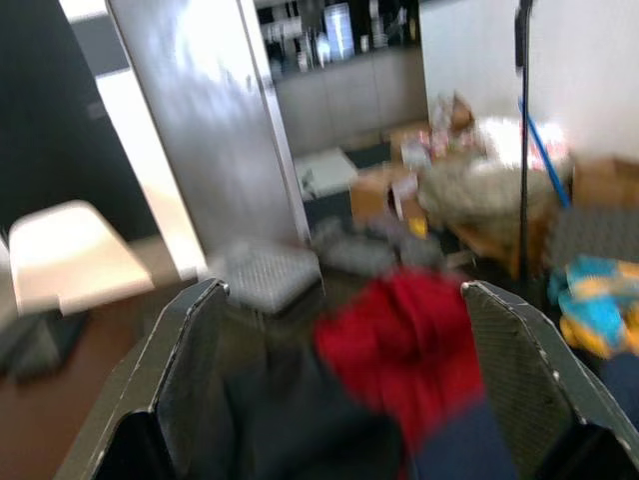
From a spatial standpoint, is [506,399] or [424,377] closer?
[506,399]

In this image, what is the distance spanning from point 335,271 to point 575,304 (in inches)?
12.36

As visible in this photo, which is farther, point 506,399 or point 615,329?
point 615,329

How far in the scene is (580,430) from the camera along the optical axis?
6.5cm

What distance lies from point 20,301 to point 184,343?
43.87 inches

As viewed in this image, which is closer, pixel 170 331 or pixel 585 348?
pixel 170 331

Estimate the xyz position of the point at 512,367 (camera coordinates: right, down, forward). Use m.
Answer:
(0.040, 0.027, 0.085)

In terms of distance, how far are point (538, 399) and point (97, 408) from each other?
0.077 m

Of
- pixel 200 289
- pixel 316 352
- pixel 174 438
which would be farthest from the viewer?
pixel 316 352

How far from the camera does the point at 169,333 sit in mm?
81

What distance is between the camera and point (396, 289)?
0.422 meters

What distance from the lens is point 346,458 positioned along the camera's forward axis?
0.976ft

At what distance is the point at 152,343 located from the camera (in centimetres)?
7.8

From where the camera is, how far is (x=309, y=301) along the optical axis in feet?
1.668

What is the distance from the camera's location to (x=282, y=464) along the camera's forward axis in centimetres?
29.4

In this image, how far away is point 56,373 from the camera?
0.557m

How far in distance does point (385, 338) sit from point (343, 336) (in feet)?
0.160

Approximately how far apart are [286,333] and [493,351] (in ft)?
1.336

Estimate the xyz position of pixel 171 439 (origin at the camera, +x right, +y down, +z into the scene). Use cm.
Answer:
(-2.7, 3.5, 7.1)

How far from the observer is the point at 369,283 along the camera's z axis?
0.538m

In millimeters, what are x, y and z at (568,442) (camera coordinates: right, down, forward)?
(41, 33, 67)

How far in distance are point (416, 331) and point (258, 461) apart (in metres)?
0.178

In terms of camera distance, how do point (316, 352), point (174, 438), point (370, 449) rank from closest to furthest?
1. point (174, 438)
2. point (370, 449)
3. point (316, 352)
